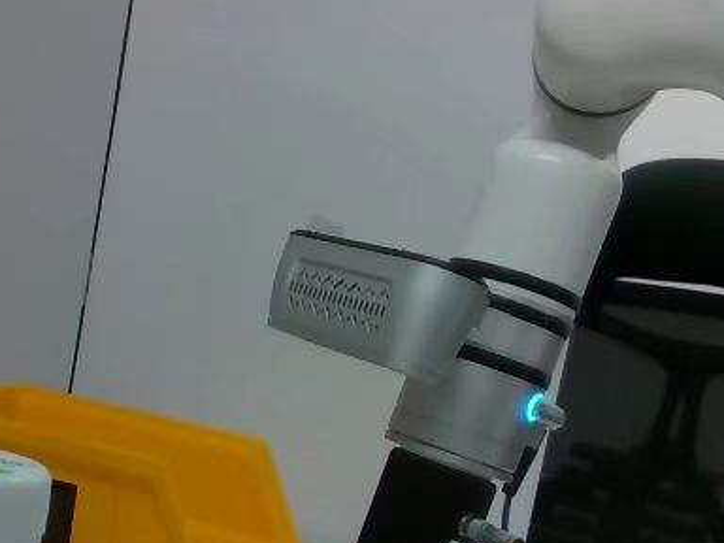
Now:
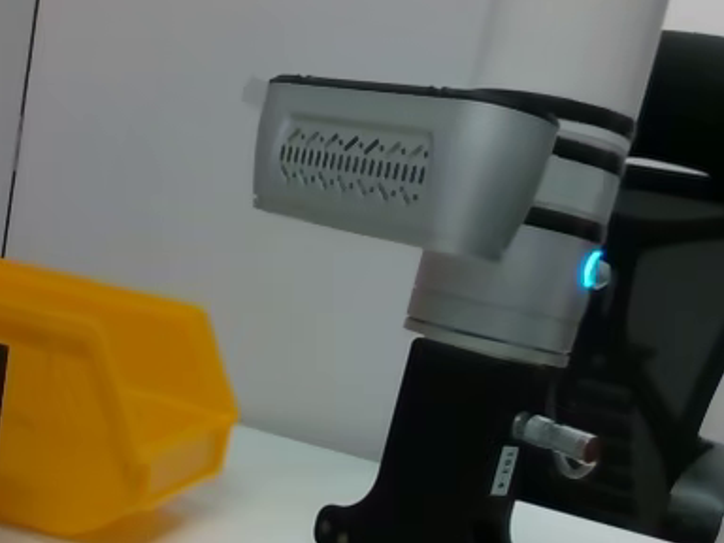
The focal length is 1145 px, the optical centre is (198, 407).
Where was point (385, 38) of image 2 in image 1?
[440, 181]
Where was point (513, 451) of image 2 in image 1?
moved
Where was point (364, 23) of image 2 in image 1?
[420, 167]
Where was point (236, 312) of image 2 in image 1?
[298, 443]
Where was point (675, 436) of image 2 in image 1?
out of view
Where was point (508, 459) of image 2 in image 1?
moved
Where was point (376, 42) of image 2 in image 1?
[431, 185]
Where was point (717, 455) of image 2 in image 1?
out of view
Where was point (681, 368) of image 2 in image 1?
out of view
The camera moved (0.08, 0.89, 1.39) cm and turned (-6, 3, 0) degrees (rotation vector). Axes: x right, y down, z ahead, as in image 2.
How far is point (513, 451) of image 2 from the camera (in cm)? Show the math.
Match in image 1: it moved, so can't triangulate
Depth ≈ 35.2 cm
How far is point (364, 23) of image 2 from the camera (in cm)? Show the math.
Match in image 1: (420, 167)
Lens distortion: small
Without the rotation = (420, 167) rotated by (6, -3, 0) degrees = (364, 41)
Disparity in y = 41 − 23 = 18 px
Pixels from centre = 41 − 407 = -366 px
Depth = (focal length × move down − pixels from centre × move ahead) / disparity = (1145 × 0.89 − (-366) × 1.39) / 18 = (1019.05 − (-508.74)) / 18 = 1527.79 / 18 = 84.9 cm
